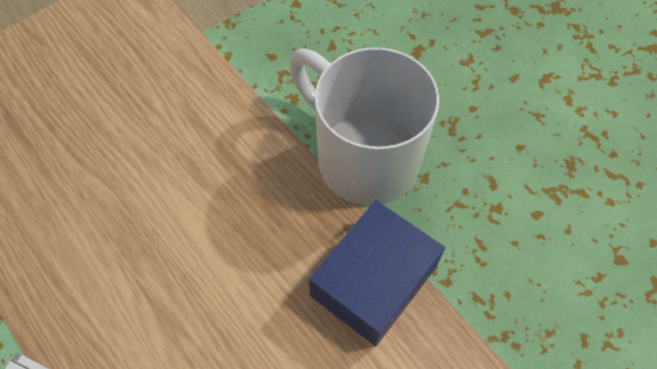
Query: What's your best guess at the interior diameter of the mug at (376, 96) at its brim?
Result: 6.8 centimeters.
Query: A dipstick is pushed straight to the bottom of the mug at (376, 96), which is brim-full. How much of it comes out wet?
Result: 6.7 centimeters.
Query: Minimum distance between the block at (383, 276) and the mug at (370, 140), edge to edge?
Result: 1.1 centimeters.
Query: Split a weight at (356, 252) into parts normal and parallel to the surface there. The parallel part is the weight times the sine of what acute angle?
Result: 0°.
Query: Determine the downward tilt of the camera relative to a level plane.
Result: 62°.
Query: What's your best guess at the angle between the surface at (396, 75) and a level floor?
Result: 89°.
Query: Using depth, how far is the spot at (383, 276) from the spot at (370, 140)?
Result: 11.0 centimeters.
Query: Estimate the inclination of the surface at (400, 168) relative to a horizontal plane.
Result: 89°.
